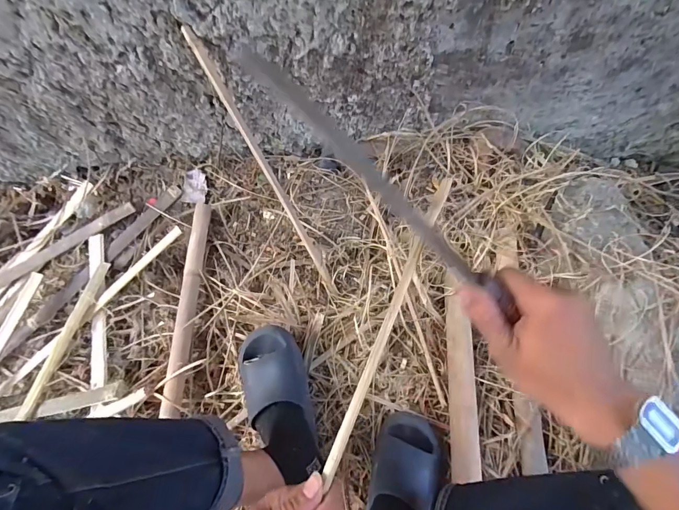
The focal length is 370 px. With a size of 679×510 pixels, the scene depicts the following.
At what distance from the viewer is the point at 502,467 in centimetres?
66.1

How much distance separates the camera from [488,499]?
0.52 meters

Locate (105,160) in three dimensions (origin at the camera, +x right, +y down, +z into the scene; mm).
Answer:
(-549, -221, 870)

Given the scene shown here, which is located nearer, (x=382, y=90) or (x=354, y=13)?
(x=354, y=13)

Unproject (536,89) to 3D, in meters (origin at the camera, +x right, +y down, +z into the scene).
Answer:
(0.445, -0.373, 0.839)

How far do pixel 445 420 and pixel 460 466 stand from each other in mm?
81

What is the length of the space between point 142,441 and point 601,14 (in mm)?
1039

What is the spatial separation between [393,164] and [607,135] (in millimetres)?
635

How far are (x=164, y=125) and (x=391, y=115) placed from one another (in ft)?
1.62

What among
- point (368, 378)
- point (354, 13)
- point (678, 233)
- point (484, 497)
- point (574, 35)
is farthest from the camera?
point (678, 233)

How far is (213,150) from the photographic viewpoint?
0.87 metres

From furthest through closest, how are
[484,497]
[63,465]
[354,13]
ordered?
[354,13], [484,497], [63,465]

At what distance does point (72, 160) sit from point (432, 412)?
0.97 metres

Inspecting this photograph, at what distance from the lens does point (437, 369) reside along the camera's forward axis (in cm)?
72.1

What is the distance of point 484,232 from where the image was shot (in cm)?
81.6

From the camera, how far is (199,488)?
1.537 ft

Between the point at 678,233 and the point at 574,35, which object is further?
the point at 678,233

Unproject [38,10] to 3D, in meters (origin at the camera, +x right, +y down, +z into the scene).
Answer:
(-0.472, -0.384, 0.583)

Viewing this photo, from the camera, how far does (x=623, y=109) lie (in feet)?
3.07

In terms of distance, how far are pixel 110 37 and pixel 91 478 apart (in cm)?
65.5

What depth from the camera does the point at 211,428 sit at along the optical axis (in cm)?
52.9

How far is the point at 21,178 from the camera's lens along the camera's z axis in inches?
34.85

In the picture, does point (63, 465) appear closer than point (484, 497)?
Yes
